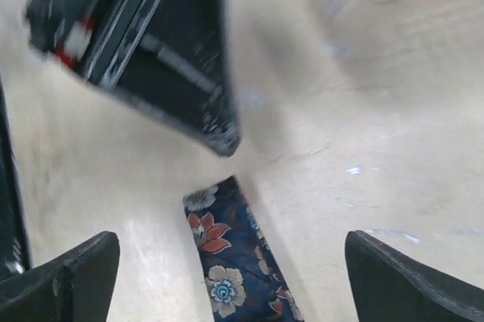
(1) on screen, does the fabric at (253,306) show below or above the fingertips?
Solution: below
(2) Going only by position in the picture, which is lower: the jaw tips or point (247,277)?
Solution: point (247,277)
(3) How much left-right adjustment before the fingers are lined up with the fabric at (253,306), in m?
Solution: 0.012 metres to the right
